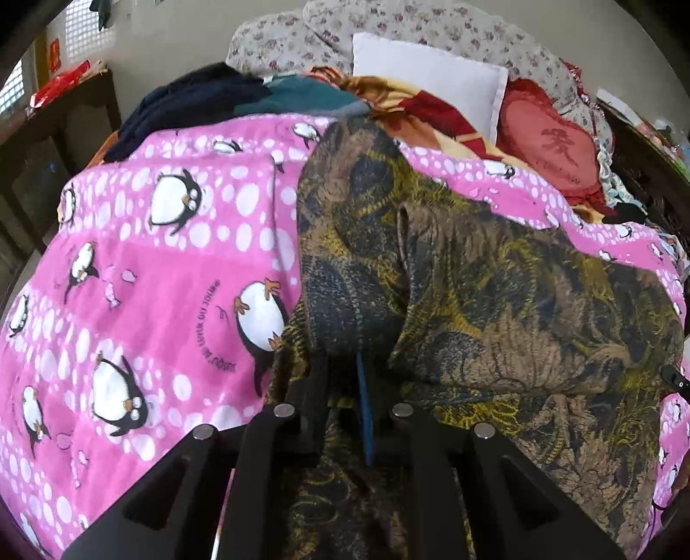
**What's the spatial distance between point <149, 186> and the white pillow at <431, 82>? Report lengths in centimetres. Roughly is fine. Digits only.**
61

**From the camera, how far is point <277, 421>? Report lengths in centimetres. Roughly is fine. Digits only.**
7

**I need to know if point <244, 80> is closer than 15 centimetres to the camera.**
no

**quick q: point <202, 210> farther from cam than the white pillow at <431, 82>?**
no

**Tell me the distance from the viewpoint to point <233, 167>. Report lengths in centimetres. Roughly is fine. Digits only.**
16

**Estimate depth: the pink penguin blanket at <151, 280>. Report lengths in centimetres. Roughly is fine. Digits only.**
14

